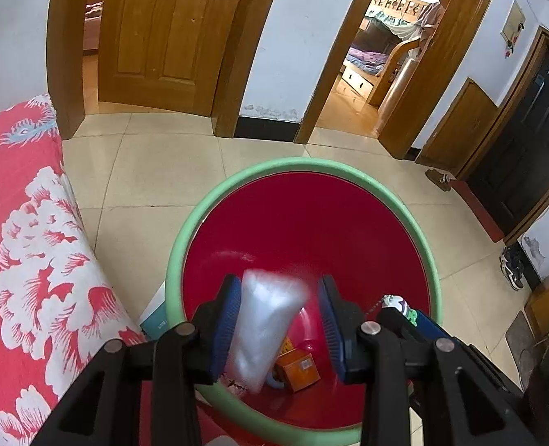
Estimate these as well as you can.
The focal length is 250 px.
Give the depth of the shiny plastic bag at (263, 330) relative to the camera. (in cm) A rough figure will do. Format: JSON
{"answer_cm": 12}

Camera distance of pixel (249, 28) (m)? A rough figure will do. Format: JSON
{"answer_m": 0.82}

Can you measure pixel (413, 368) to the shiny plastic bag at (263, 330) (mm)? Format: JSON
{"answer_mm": 80}

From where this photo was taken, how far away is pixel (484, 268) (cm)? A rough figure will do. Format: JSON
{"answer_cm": 121}

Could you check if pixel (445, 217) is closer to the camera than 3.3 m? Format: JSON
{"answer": true}

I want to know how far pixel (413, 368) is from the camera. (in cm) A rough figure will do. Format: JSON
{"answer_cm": 6}

